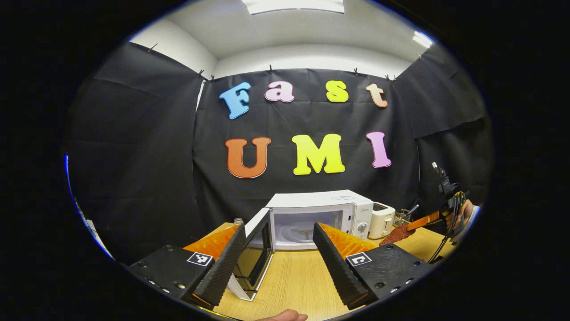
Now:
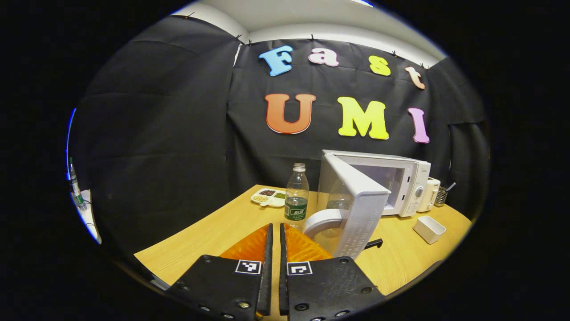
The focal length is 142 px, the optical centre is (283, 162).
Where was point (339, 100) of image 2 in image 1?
[293, 139]
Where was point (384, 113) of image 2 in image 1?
[340, 145]
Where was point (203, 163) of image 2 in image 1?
[177, 206]
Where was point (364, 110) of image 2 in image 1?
[318, 146]
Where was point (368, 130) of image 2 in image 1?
[323, 166]
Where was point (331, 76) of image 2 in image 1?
[285, 113]
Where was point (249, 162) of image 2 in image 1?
[217, 203]
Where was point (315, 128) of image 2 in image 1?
[271, 170]
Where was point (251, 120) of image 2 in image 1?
[214, 165]
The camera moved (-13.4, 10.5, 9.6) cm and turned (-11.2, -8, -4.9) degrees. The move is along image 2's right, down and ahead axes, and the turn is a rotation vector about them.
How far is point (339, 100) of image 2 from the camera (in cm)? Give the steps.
Same point in image 1: (293, 139)
Lens distortion: too large to triangulate
Depth ≈ 76.5 cm
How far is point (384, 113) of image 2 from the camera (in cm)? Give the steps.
Same point in image 1: (340, 145)
Lens distortion: too large to triangulate
Depth ≈ 71.0 cm
